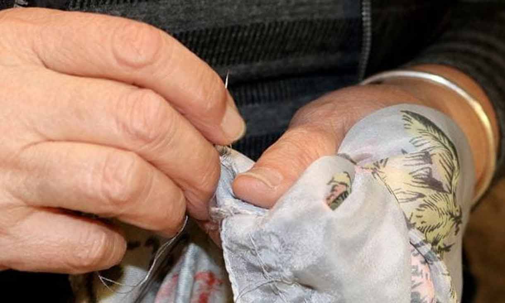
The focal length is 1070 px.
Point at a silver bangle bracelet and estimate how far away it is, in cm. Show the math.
Position in the image: (468, 100)
Edges: (408, 69), (495, 167)
Apparent span = sqrt((495 - 408)**2 + (167 - 69)**2) = 131 px
True span ~ 5.2 cm
Depth = focal length * true span / apparent span = 1070 * 5.2 / 131 = 42.5 cm
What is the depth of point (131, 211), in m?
0.30
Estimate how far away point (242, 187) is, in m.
0.30
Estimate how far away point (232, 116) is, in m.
0.31
